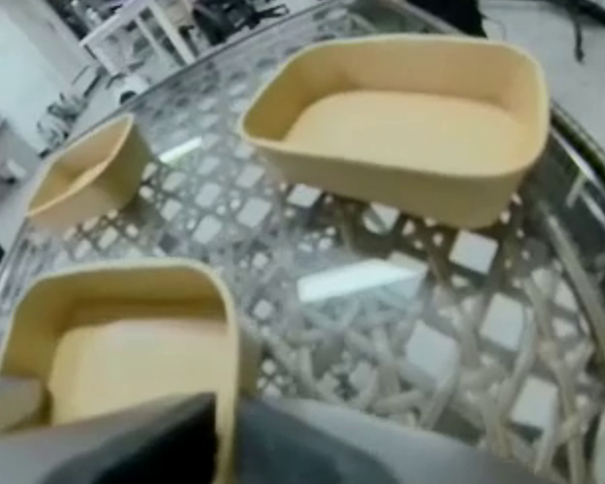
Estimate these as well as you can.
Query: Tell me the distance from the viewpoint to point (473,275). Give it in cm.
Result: The depth is 15 cm.
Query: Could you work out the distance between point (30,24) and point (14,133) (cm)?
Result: They're about 211 cm apart.
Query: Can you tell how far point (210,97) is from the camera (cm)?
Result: 35 cm or so.
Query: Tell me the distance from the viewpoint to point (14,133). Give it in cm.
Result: I'd estimate 236 cm.
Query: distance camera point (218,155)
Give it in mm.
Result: 276 mm.
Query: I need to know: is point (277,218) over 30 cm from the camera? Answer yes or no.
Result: no
